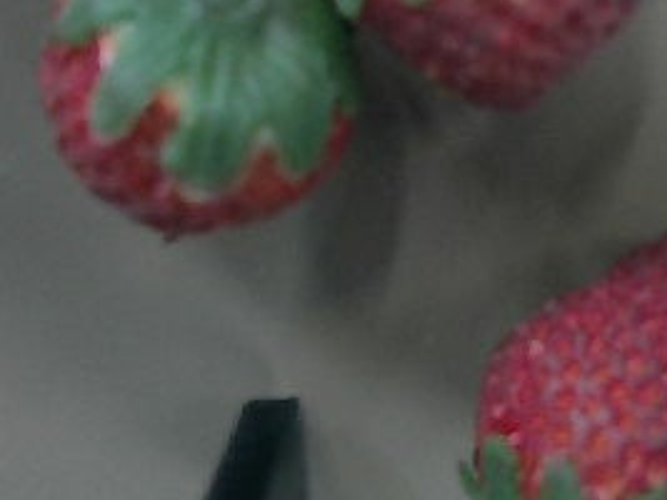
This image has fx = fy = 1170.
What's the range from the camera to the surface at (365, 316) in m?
Around 0.148 metres.

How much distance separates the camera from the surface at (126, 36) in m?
Around 0.109 metres.

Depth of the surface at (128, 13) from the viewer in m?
Around 0.109 metres.

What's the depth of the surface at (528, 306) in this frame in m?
Around 0.144 metres.

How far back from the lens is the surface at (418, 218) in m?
Around 0.141 metres.

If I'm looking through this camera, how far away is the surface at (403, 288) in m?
Around 0.146 metres.

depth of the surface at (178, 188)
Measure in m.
Around 0.114 metres.

